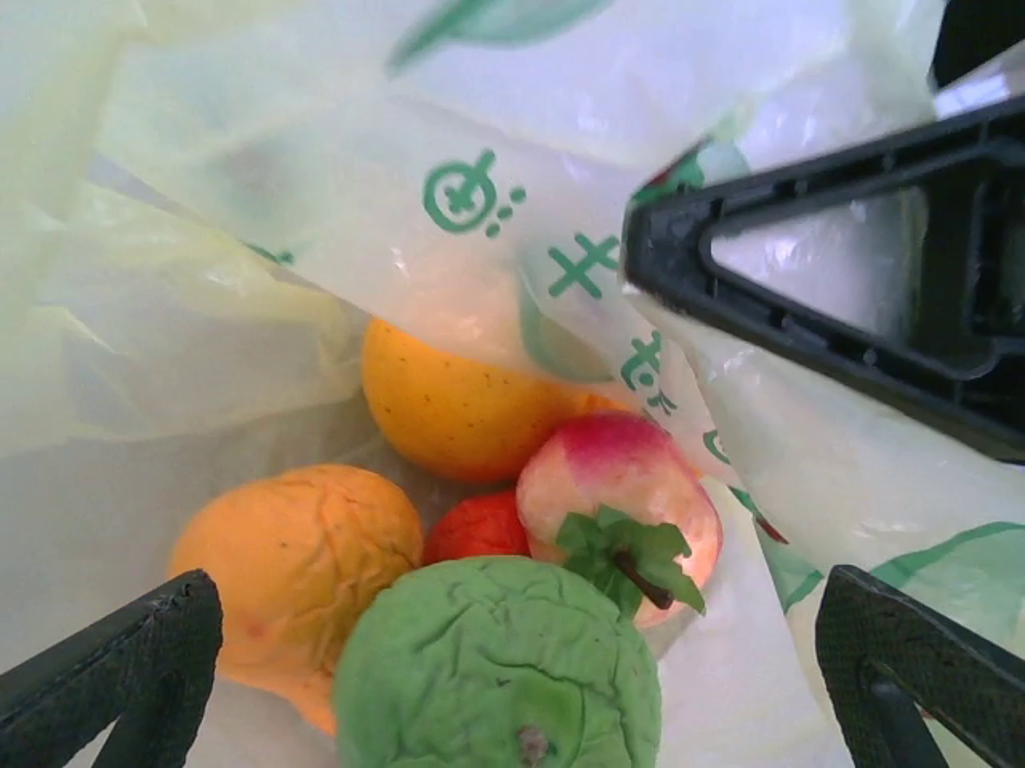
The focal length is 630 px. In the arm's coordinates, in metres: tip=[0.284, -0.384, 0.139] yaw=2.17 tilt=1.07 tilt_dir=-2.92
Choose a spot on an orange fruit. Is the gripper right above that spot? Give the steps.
Orange fruit: at (300, 548)
Going straight down, the gripper lands at: (423, 625)
Offset right in the picture: about -0.015 m
Offset up in the picture: about 0.020 m
Picture right, in the arm's axes = (cos(yaw), sin(yaw)) = (cos(2.17), sin(2.17)) = (-0.564, 0.826)
Picture up, in the arm's axes = (-sin(yaw), cos(yaw)) = (-0.826, -0.564)
Move = offset right * picture right + offset up * picture up = -0.015 * (-0.564, 0.826) + 0.020 * (-0.826, -0.564) = (-0.008, -0.024) m
Target = tip + move = (0.284, -0.384) + (-0.008, -0.024) = (0.276, -0.408) m
Distance to move = sqrt((-0.008)^2 + (-0.024)^2) = 0.025 m
Lined up (within 0.02 m)? 0.025 >= 0.02, so no
